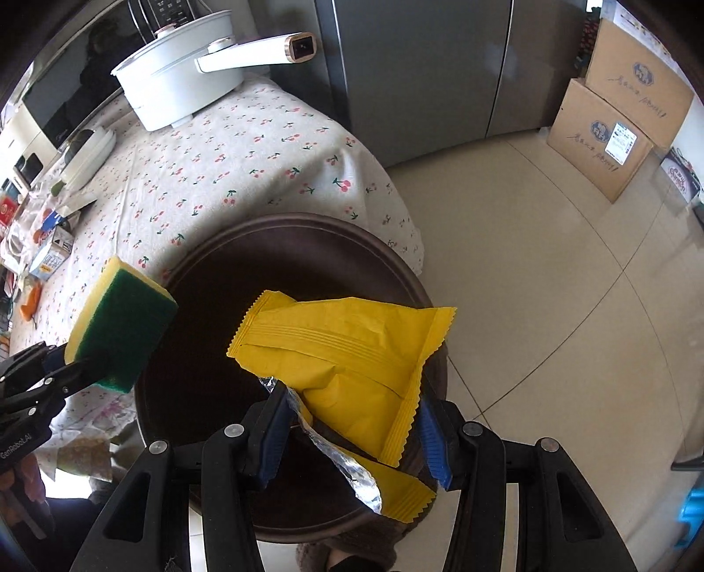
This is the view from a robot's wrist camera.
**Question:** Give me the range from the camera to the spot at pixel [436, 103].
**Answer:** Looks like 16.6 in.

**Question:** Which is nearest the camera out of the spot at pixel [238, 140] and the spot at pixel [466, 341]?
**Answer:** Looks like the spot at pixel [238, 140].

**Question:** How far from the spot at pixel [436, 103] is the spot at pixel [383, 479]?
**Answer:** Best guess: 24.2 in.

**Question:** depth of the spot at pixel [383, 479]
**Answer:** The camera is 3.4 in from the spot at pixel [383, 479].

**Question:** Does the spot at pixel [578, 235] or the spot at pixel [382, 479] sit farther from the camera?
**Answer:** My answer is the spot at pixel [578, 235].

**Question:** Camera-to-spot at pixel [485, 329] range?
**Answer:** 17.7 in or so.

